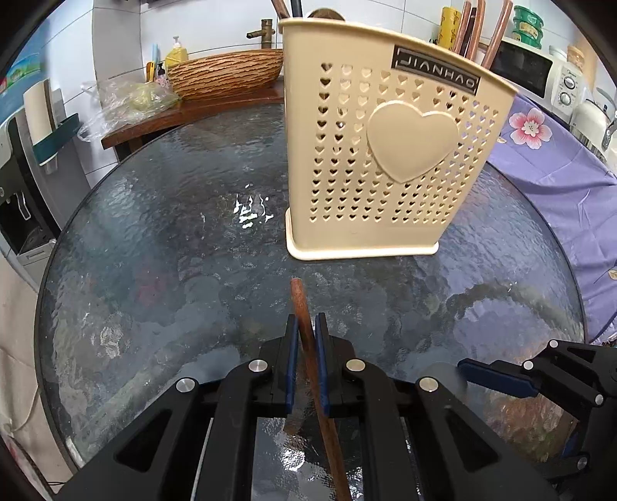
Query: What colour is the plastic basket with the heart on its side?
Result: The plastic basket is cream or beige.
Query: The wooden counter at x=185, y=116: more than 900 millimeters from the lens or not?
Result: no
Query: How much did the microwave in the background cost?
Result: The photo can't show what the microwave cost, so I can't tell.
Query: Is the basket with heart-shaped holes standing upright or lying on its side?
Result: Standing upright
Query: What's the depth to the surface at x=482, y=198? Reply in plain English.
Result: 272 millimeters.
